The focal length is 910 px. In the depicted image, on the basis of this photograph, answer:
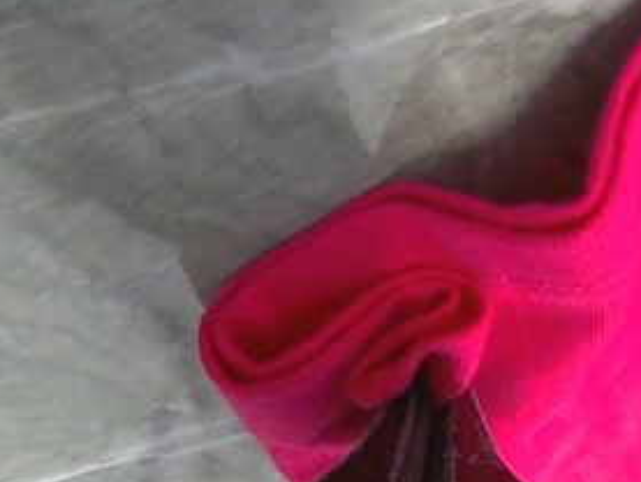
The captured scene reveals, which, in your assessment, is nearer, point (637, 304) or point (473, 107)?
point (473, 107)

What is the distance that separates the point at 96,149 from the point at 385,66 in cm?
3.4

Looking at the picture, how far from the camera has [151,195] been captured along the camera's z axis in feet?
0.370

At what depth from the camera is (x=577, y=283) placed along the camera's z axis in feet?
0.458

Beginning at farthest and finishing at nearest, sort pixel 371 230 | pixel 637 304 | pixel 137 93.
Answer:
1. pixel 637 304
2. pixel 371 230
3. pixel 137 93

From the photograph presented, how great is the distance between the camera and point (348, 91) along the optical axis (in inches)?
4.27

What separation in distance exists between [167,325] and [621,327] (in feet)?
0.255

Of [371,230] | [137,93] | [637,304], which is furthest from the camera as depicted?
[637,304]

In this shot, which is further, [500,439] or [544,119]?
[500,439]

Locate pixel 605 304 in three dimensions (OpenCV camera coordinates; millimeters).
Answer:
(47, 11, 146)

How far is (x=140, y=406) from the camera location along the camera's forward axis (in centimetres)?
14.0

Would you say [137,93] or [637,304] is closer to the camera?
[137,93]

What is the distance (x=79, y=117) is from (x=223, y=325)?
3.7 centimetres

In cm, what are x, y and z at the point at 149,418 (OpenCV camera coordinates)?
(-2.5, 2.7, 14.2)

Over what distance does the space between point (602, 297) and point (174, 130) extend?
0.248ft

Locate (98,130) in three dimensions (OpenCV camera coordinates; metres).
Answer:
(-0.024, -0.012, 0.105)

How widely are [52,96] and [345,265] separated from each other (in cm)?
4.4

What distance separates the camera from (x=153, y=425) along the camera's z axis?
0.471ft

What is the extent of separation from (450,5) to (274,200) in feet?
0.108

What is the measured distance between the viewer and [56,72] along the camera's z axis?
9.9 centimetres

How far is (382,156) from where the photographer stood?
0.117 meters

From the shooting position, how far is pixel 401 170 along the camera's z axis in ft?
0.391

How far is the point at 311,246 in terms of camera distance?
0.123 m
